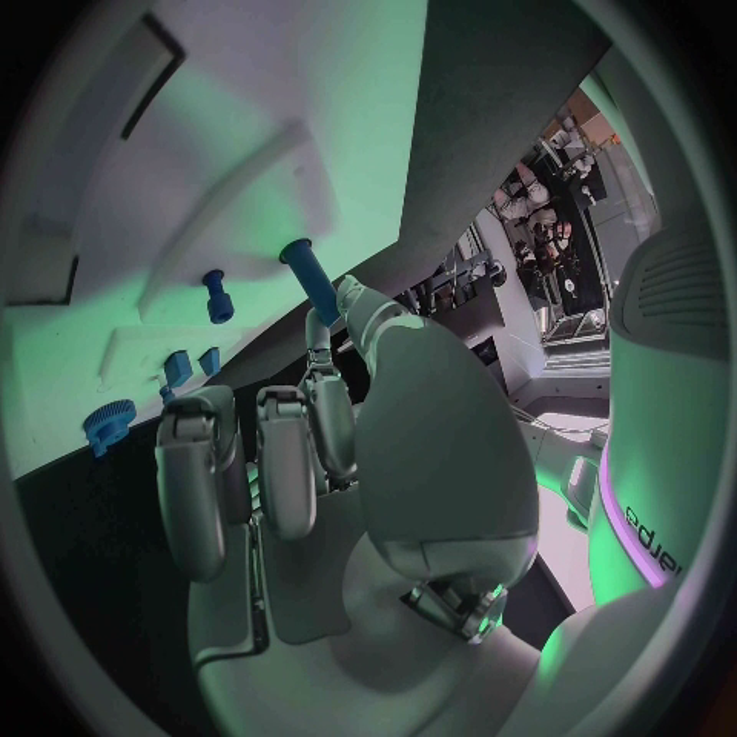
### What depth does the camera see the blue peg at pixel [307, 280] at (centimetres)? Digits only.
11.4

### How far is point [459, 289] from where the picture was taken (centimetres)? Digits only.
134.0

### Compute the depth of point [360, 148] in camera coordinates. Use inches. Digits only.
3.0

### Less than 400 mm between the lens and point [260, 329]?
Yes

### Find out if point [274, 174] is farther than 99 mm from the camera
No

